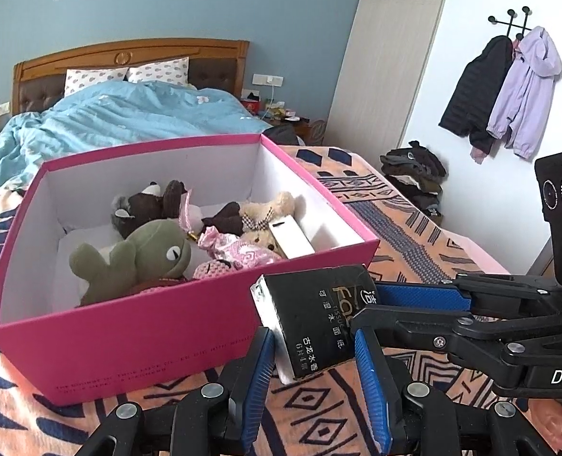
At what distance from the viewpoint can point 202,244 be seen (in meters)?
0.252

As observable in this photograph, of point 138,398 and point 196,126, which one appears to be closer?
point 138,398

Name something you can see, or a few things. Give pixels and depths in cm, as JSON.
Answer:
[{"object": "brown plush", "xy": [153, 201], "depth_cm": 29.8}, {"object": "orange patterned blanket", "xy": [325, 444], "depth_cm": 17.0}, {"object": "open pink box", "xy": [123, 334], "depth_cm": 14.6}, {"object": "beige bear", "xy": [266, 210], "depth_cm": 31.3}, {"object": "blue duvet", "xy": [123, 115], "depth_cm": 112.9}, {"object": "black tissue pack", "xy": [315, 315], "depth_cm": 11.7}]

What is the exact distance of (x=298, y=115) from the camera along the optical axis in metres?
2.292

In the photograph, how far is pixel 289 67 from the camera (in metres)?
2.034

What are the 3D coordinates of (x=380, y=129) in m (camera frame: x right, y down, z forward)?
(0.668, -0.698, 1.870)

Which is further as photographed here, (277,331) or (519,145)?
(519,145)

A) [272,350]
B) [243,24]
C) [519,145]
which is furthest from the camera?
[243,24]

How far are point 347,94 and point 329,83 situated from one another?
0.200 m

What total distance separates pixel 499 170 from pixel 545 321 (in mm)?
1491

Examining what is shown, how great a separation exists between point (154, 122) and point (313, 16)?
1572 mm

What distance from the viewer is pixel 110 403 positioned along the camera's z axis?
0.167m

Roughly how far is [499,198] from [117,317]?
62.46 inches

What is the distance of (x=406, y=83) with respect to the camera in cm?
161.1

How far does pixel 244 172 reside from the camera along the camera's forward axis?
1.288 feet

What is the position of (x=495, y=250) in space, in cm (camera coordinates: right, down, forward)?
(109.9, 8.9, 122.1)

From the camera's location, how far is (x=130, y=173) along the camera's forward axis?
31.2cm

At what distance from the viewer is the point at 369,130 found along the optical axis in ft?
6.479
